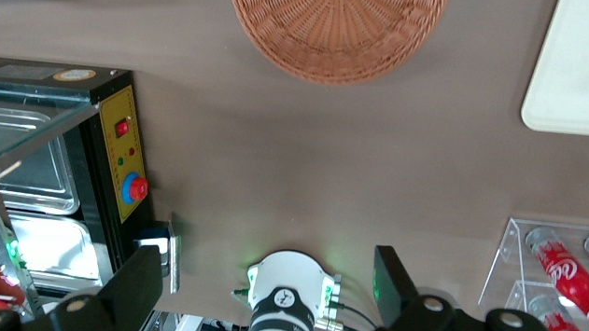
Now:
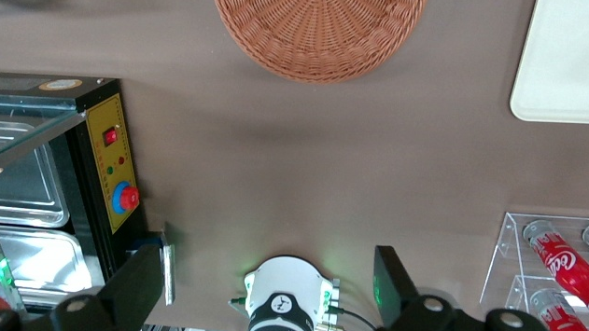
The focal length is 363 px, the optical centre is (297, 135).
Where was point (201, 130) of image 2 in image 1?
[211, 124]
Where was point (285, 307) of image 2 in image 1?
[287, 301]
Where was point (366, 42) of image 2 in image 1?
[381, 45]
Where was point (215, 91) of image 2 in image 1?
[227, 87]
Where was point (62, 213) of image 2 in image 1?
[72, 200]
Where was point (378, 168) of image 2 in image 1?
[385, 169]
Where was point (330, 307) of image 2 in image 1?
[331, 302]
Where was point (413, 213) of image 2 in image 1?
[417, 215]
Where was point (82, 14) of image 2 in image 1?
[97, 5]
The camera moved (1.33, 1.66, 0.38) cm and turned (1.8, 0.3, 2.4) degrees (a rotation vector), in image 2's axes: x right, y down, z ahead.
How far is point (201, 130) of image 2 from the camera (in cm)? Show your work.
Same point in image 1: (211, 124)
Lens distortion: small
Corrected for the turn = (211, 124) rotated by (-1.8, -0.3, -2.4) degrees = (209, 139)
Shift in y = 139 - 130 = 9 px, too small to triangulate
Depth ~ 65.4 cm
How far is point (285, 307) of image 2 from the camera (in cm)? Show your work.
Same point in image 1: (287, 301)
Lens distortion: small
Corrected for the turn = (287, 301) rotated by (-1.8, -0.3, -2.4) degrees = (292, 315)
Shift in y = 315 - 307 = 8 px, too small to triangulate
Depth ~ 63.3 cm
